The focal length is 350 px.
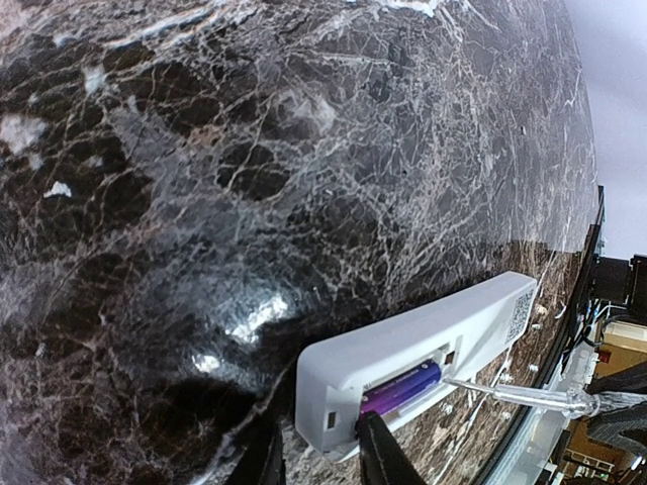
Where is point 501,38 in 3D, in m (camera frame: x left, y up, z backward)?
(-0.119, 0.130, -0.171)

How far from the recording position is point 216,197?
81 mm

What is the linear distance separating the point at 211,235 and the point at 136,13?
0.192 ft

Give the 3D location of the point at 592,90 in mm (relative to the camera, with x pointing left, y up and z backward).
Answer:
(-441, 243, -389)

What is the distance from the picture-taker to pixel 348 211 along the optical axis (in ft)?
0.351

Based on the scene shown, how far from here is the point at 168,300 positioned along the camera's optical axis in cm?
7.7

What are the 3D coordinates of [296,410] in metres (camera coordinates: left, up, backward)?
(0.005, -0.049, -0.094)

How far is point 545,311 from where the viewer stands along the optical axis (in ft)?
0.875

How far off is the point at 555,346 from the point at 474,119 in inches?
12.46

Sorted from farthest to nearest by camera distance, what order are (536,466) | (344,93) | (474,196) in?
(536,466) > (474,196) > (344,93)

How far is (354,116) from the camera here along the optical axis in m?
0.105

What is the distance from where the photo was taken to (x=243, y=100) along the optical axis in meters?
0.082

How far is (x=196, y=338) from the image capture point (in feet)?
0.268

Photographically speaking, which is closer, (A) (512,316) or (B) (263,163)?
(B) (263,163)

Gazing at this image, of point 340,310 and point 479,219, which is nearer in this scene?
point 340,310

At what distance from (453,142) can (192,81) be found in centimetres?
11.2

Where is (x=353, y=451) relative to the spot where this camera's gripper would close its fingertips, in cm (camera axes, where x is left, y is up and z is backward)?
(-0.9, -1.0, -0.1)

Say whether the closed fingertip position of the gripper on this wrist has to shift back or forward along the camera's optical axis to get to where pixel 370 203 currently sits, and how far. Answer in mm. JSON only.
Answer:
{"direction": "forward", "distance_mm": 20}

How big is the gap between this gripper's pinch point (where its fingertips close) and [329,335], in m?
0.029

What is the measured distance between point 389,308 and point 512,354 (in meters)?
0.165

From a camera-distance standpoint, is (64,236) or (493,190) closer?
(64,236)

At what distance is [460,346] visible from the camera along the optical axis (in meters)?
0.118

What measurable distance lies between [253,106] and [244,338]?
0.061m

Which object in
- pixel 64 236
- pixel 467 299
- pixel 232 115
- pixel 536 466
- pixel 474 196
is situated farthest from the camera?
pixel 536 466

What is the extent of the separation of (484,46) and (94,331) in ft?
0.703

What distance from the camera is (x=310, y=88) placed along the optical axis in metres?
0.094

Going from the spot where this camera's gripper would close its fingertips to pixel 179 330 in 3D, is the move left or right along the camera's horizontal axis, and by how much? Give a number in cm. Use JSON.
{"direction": "left", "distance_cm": 3.6}
